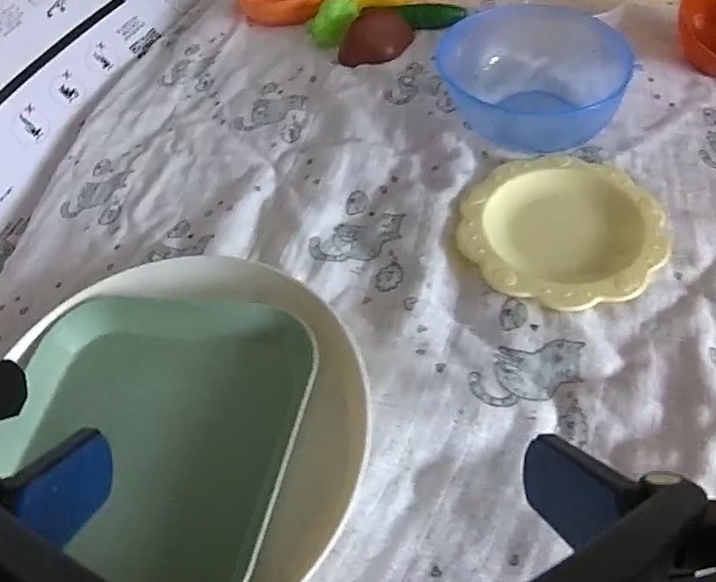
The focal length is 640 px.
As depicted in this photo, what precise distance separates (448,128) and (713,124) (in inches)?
6.22

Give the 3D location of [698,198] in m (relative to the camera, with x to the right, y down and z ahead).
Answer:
(0.173, -0.046, 0.289)

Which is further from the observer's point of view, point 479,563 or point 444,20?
point 444,20

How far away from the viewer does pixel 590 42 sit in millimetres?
331

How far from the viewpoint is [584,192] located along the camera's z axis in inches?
11.82

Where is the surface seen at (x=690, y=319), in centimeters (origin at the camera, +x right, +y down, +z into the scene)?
(14.0, 1.2, 24.4)

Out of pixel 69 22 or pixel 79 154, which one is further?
pixel 69 22

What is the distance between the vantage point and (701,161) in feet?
1.00

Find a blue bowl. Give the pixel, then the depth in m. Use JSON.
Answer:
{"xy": [534, 72], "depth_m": 0.369}

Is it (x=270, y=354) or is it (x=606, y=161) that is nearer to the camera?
(x=270, y=354)

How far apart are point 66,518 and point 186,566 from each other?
118 millimetres

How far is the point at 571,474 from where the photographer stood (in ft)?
0.36

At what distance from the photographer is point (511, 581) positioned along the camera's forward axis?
0.19 m

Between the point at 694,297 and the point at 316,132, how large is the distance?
9.11 inches

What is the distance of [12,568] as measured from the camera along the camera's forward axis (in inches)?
2.42

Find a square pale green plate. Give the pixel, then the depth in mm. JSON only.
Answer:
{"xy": [163, 405], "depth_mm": 258}

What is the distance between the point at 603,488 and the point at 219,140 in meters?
0.34

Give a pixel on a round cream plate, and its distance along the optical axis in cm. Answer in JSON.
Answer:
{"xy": [336, 396], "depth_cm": 23.2}

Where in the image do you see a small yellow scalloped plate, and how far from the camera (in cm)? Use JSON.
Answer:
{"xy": [564, 232], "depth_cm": 28.7}

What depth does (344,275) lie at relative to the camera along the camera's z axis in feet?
0.96

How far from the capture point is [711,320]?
0.24 metres
